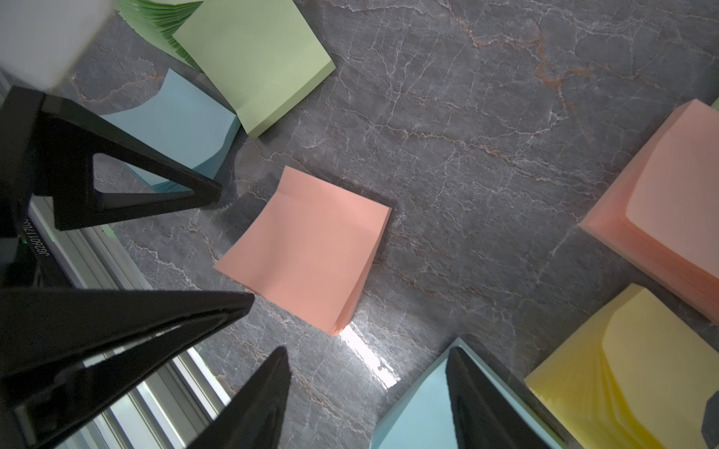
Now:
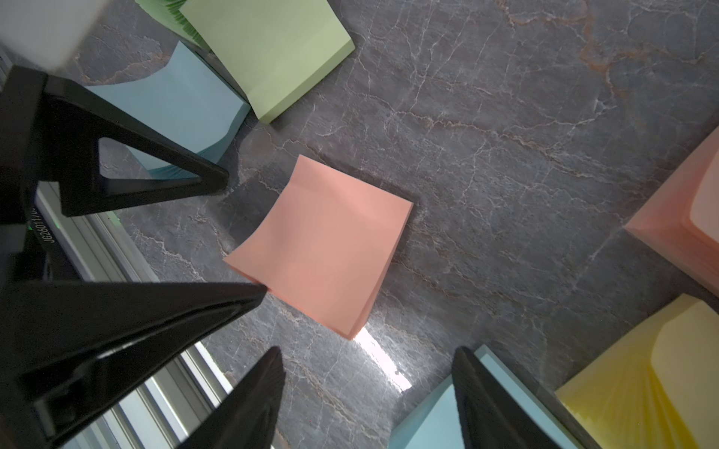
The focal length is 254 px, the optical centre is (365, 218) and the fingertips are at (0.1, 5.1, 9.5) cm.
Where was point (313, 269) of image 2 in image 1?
[299, 272]
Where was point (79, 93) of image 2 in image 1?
[76, 111]
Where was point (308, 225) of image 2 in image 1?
[294, 231]
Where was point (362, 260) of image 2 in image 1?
[345, 262]
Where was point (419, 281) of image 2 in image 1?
[398, 280]
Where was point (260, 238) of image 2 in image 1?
[249, 244]
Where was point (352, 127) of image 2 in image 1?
[334, 139]
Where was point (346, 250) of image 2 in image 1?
[330, 254]
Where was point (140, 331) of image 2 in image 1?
[127, 337]
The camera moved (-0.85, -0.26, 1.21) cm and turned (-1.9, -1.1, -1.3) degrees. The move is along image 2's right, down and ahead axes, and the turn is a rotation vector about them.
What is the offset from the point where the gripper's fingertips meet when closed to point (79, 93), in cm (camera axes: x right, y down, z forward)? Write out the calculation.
Match in image 1: (76, 111)
Lens distortion: small
Corrected for the turn = (76, 111) rotated by (1.9, 1.1, 1.3) degrees = (85, 97)
Shift in x = 85 - 79 = 6 px, too small to triangulate
Depth by eye ≈ 11.3 cm
Right of the camera ≈ -12.8 cm
Down from the camera ≈ -5.2 cm
From the fingertips = (right, down, depth) - fingertips = (-12.8, -5.2, 11.3) - (0.1, 5.1, 9.5) = (-12.9, -10.3, 1.8) cm
Between the fingers? no
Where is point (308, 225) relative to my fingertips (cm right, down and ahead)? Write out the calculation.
Match in image 1: (294, 231)
Lens distortion: small
Corrected for the turn = (294, 231) rotated by (1.9, 1.1, 1.3) degrees = (299, 221)
Shift in x = 299 - 308 = -9 px, too small to triangulate
Depth by eye ≈ 16.1 cm
Right of the camera = (x - centre x) · depth / focal length = (308 - 365) · 16.1 / 254 = -3.6 cm
Down from the camera = (y - centre y) · depth / focal length = (225 - 218) · 16.1 / 254 = 0.4 cm
From the fingertips = (right, down, depth) - fingertips = (-3.6, 0.4, 16.1) - (0.1, 5.1, 9.5) = (-3.7, -4.7, 6.6) cm
Between the fingers? no
